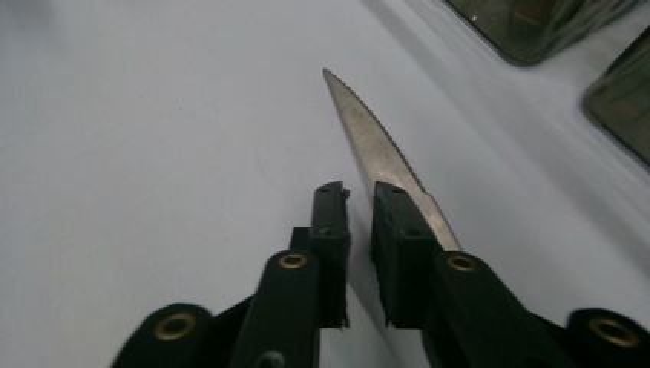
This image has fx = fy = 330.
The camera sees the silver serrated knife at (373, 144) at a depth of 12.7cm.
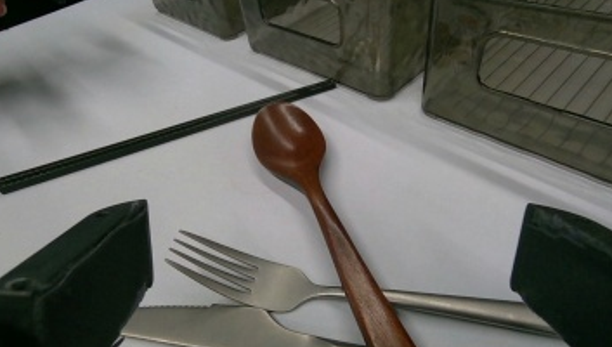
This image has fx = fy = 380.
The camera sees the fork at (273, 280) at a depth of 17.0cm.
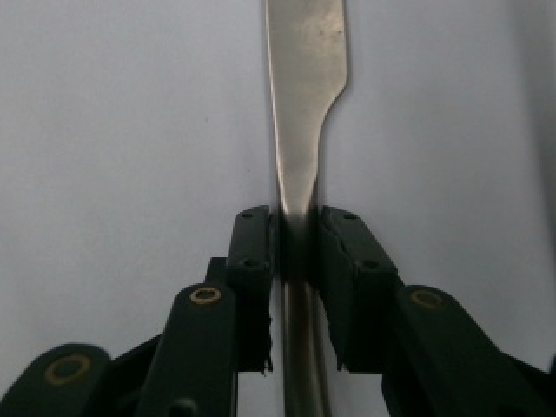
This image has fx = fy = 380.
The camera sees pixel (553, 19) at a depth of 10.1cm.
